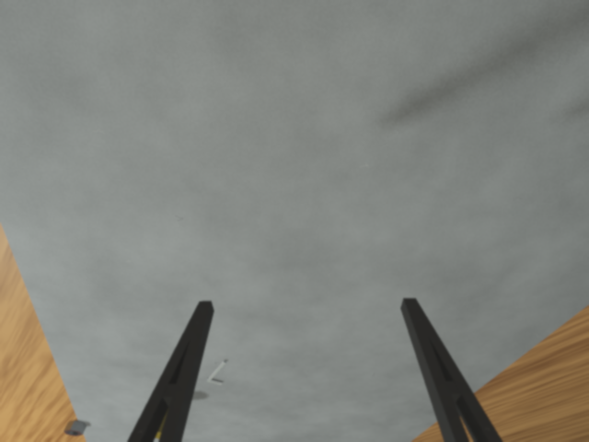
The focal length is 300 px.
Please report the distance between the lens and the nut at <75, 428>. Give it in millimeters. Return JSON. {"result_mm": 311}
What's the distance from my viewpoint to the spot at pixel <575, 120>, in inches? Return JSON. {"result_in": 5.4}
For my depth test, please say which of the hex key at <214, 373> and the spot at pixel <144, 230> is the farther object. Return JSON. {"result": "hex key at <214, 373>"}
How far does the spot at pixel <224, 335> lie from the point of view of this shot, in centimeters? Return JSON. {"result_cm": 23.0}
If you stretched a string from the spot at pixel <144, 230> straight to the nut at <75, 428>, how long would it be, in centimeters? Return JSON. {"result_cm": 28.8}
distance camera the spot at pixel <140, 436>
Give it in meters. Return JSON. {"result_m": 0.069}
